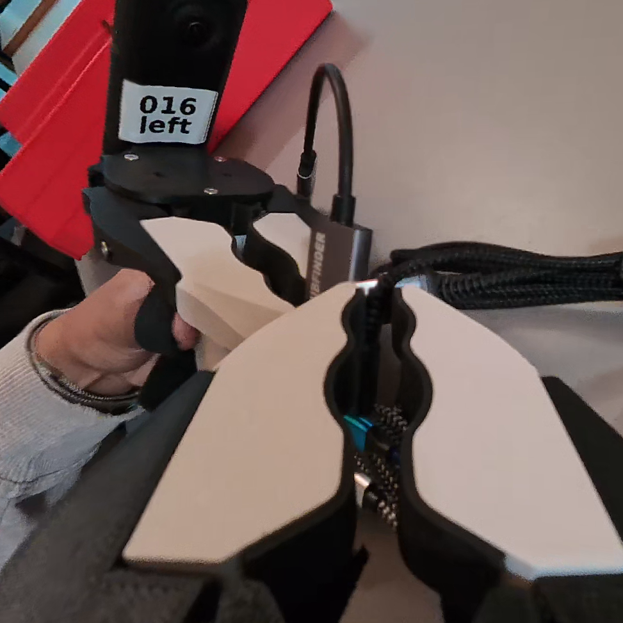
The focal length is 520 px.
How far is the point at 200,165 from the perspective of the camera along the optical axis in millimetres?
245

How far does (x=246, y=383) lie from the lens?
0.312 feet

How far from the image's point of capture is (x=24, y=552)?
70 millimetres

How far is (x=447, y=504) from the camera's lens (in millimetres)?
70

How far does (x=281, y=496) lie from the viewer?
74 mm

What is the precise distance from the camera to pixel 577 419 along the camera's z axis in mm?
81

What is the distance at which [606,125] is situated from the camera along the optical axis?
0.201 m

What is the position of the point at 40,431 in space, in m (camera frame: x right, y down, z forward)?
(-0.139, 0.064, 0.294)

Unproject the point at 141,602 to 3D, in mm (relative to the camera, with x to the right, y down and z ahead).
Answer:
(-19, 34, 63)

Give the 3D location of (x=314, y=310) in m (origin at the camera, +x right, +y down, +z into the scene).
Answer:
(0.002, 0.000, 0.115)

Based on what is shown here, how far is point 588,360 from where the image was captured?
0.165 meters

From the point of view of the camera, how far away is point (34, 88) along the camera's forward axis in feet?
1.742
